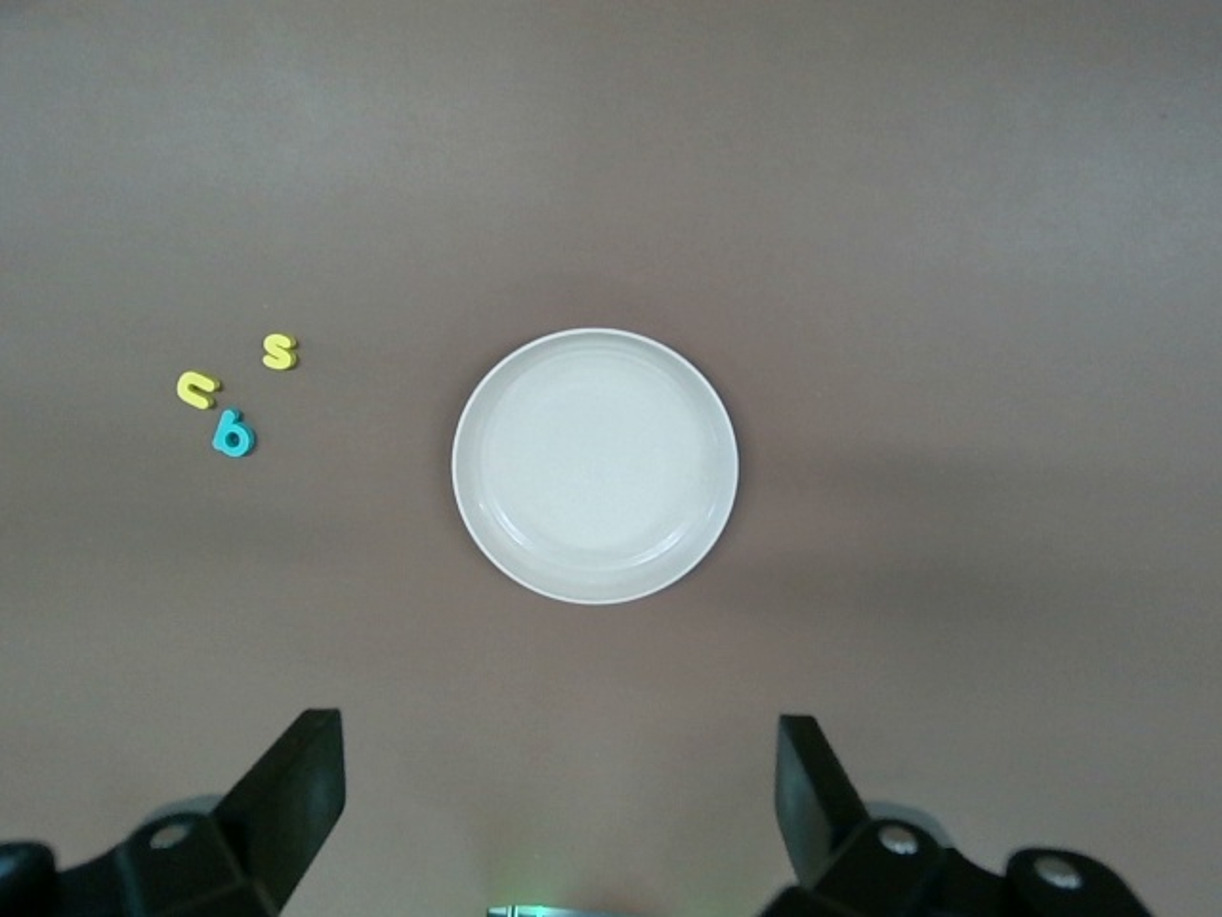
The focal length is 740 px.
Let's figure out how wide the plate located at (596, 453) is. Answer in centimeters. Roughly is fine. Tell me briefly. 20 cm wide.
